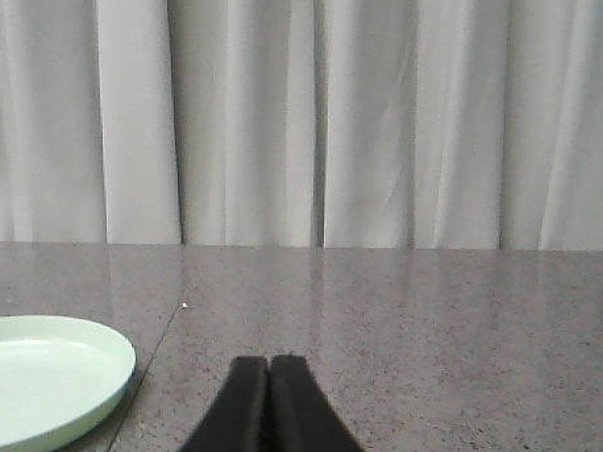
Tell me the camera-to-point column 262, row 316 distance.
Roughly 0.564 m
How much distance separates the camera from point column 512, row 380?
Roughly 0.462 m
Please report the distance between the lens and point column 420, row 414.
Roughly 0.411 m
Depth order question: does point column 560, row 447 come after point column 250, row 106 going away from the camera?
No
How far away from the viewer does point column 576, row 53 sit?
Roughly 0.732 m
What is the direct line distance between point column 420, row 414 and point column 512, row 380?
Roughly 0.089 m
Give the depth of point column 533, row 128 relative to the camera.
Roughly 0.777 m
